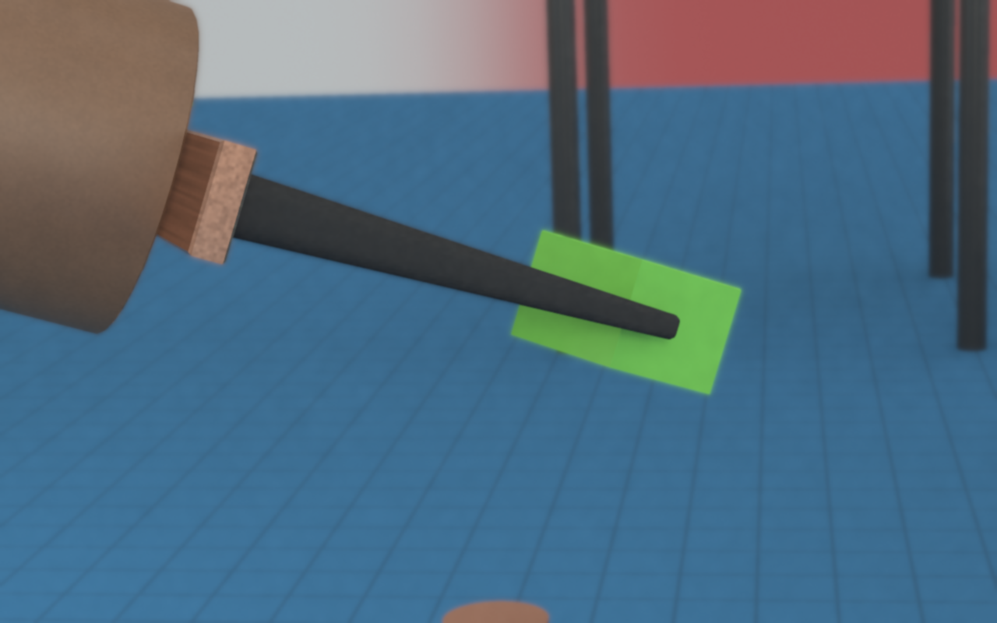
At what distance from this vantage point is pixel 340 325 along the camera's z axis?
2.183 meters

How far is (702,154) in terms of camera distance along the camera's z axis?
3511 millimetres

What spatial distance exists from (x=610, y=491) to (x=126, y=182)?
1.223 m

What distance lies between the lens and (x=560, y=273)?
0.382 m

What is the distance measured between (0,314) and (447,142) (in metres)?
1.619

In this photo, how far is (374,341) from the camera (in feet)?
6.873

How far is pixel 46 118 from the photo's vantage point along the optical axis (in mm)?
325

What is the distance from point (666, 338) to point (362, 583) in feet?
3.267

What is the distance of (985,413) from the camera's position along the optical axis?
172.0cm

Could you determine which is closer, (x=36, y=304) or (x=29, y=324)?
(x=36, y=304)

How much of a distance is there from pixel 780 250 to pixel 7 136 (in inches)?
88.95

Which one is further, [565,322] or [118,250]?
[565,322]

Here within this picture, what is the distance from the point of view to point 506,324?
215.6 cm

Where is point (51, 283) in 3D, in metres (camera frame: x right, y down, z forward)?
(-0.073, -0.005, 0.338)

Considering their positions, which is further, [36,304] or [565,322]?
[565,322]

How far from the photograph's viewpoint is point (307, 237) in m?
0.327

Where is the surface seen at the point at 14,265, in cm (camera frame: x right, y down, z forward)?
(-7.8, -0.7, 33.4)

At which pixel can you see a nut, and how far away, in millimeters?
(642, 286), 374 millimeters
